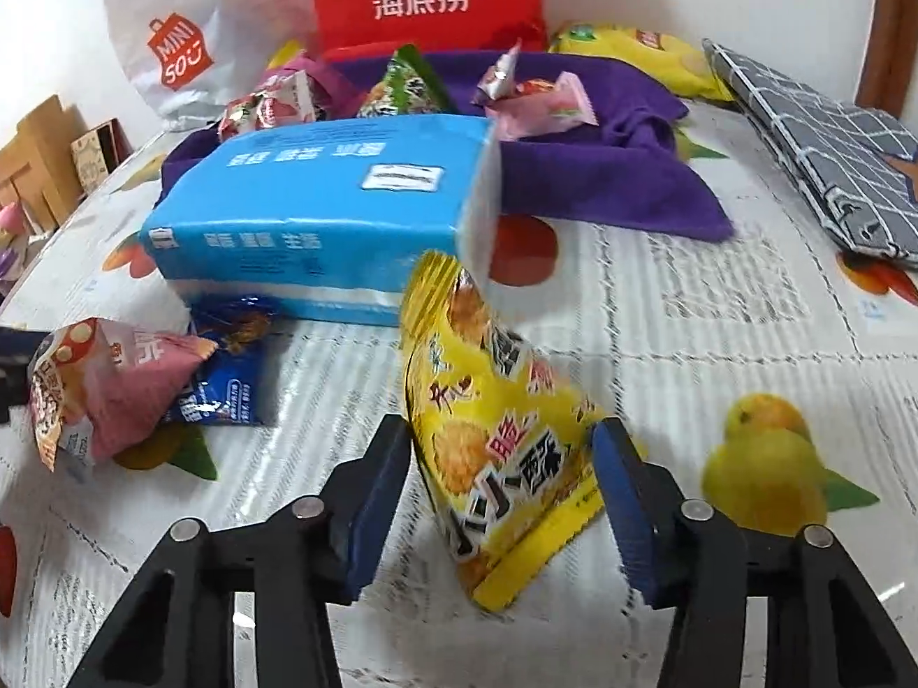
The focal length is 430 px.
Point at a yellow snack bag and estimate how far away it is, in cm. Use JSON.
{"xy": [675, 63], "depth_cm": 33.9}
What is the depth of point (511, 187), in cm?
20.8
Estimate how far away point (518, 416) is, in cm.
10.4
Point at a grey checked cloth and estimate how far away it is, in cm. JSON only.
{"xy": [842, 167], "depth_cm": 21.4}
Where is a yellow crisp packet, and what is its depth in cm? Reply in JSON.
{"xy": [501, 432], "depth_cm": 10.2}
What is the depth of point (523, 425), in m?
0.105
